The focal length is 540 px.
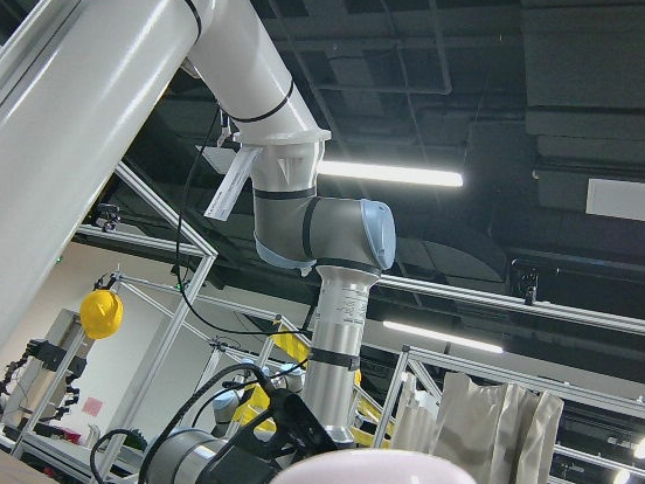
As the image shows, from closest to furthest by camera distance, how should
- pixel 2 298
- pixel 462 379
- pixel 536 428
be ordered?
pixel 2 298
pixel 536 428
pixel 462 379

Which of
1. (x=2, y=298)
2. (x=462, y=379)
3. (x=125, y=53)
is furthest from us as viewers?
(x=462, y=379)

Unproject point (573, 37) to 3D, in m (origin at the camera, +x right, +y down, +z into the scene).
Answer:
(1.318, -1.073, 2.839)

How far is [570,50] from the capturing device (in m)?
2.927

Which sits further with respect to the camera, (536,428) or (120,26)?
(536,428)

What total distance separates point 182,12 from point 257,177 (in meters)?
0.330

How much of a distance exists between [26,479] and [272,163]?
4.544 feet

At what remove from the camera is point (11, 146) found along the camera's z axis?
54.4cm

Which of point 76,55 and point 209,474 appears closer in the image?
point 209,474

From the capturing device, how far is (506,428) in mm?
1874

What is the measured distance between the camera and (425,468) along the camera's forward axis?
0.398 ft

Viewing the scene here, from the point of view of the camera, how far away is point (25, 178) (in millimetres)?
541

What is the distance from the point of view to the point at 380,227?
0.917 meters

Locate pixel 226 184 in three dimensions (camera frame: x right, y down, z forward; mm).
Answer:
(-157, -94, 883)

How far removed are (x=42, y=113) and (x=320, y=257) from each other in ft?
1.608

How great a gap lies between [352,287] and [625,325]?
874mm

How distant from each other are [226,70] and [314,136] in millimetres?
201

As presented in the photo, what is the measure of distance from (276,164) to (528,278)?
3.005ft

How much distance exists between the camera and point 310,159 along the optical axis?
0.935 m

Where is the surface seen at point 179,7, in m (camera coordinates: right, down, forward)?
(-0.173, -0.283, 0.655)

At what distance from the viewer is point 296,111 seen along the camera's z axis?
0.894 metres

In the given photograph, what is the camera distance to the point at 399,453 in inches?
4.94

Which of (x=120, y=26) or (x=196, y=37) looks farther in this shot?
(x=196, y=37)
